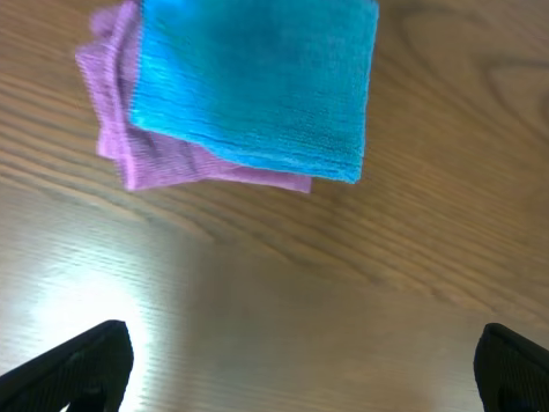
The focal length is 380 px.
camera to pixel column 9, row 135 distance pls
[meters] Around 0.296 meters.
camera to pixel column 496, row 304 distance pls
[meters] Around 0.429 meters.
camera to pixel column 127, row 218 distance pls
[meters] Around 0.324 meters.
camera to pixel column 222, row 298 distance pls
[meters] Around 0.354 meters.
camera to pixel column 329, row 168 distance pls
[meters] Around 0.253 meters.
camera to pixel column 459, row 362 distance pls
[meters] Around 0.432 meters.
